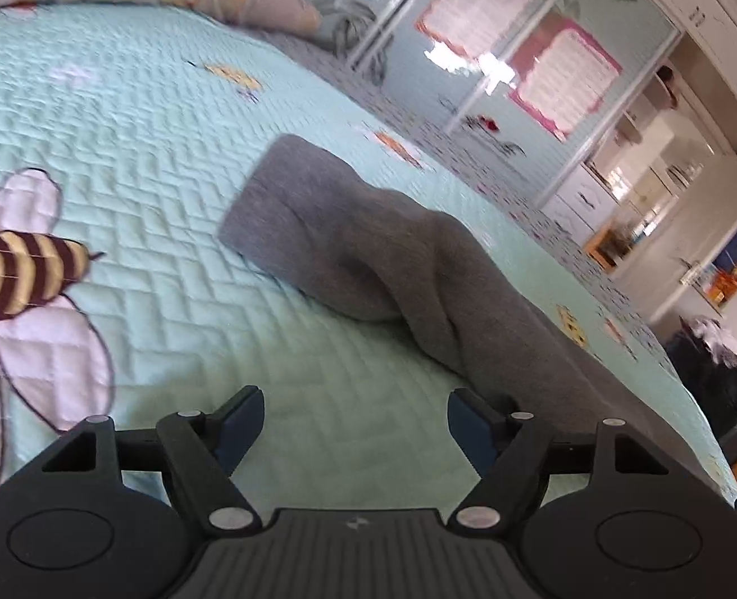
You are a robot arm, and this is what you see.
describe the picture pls A gripper faces a quilted bedspread with a long piece of cloth lying on it, with papers on the wall and an open doorway behind.
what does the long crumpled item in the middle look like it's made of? It looks like soft knitted fabric.
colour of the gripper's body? Black
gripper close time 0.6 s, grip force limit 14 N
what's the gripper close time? The gripper close time is 0.6 s.
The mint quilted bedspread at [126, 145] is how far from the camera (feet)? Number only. 0.8
